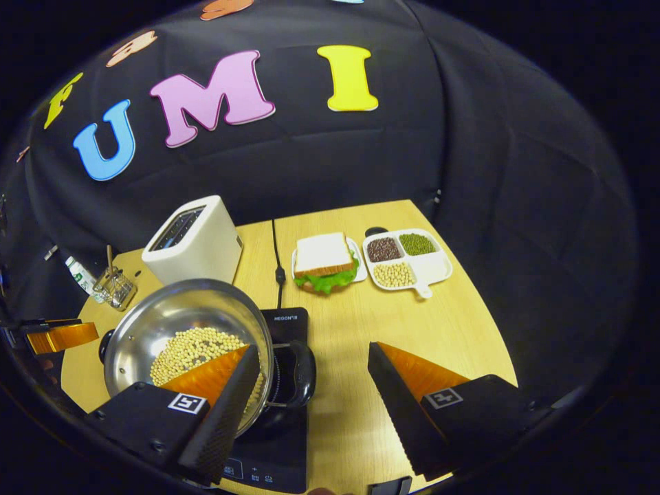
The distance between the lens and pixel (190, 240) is 319 mm.
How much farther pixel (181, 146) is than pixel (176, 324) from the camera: 249 mm.
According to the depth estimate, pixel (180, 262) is 309 mm from the camera.
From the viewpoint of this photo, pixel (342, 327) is 331 mm away.
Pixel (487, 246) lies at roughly 717 mm from the camera.
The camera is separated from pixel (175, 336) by 262 mm.
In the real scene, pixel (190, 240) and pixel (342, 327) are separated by 296 mm, point to point.
